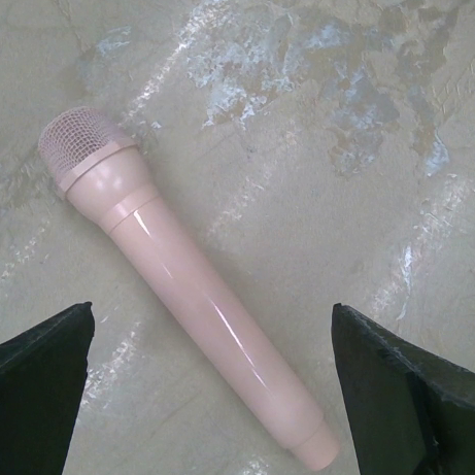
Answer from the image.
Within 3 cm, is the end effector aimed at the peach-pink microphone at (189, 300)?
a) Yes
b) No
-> b) No
